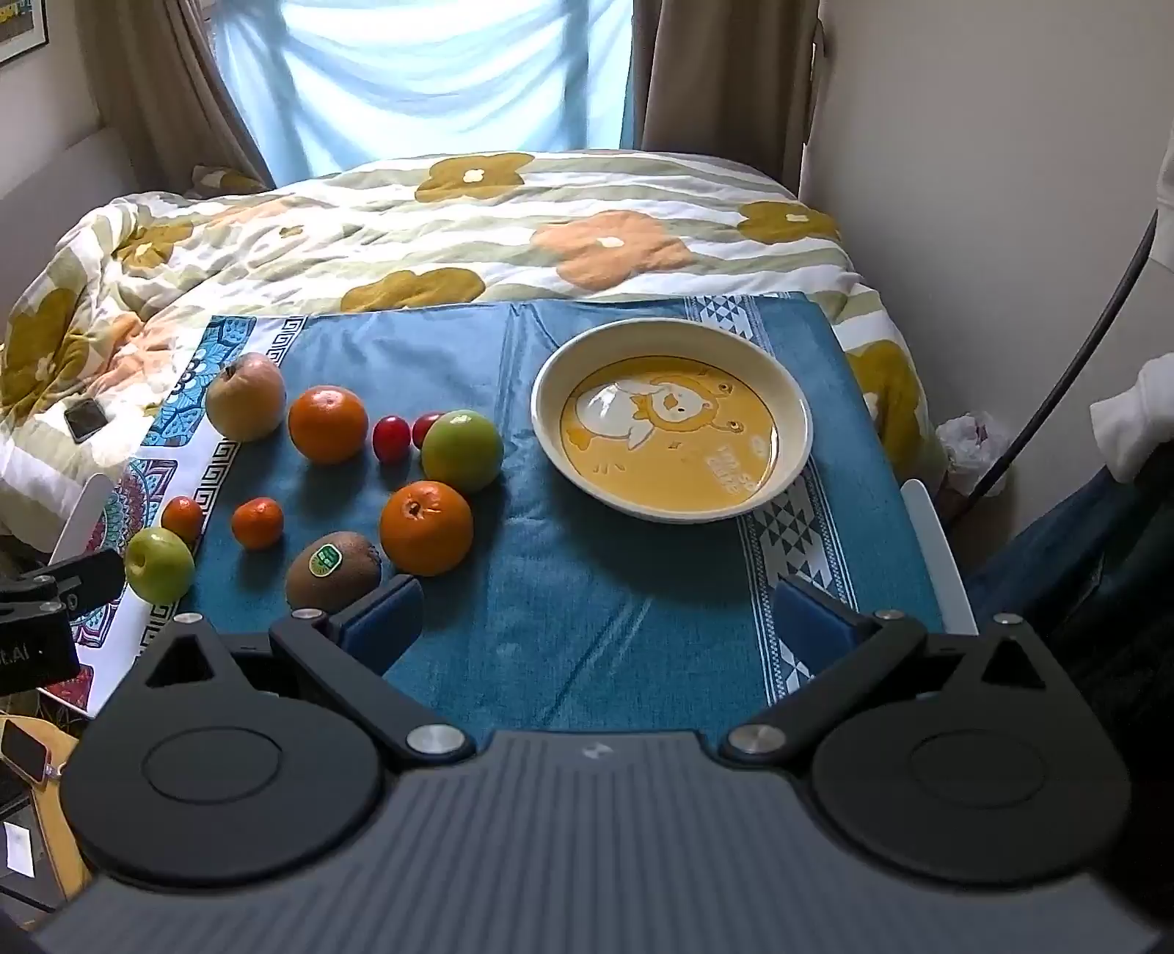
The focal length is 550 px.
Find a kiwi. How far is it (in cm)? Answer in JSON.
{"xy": [340, 568], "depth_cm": 29.0}
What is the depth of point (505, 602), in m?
0.32
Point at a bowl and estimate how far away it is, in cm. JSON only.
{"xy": [682, 339], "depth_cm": 45.4}
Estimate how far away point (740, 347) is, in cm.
43.7
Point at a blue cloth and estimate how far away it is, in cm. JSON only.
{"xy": [580, 614], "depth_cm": 31.4}
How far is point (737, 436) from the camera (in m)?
0.41
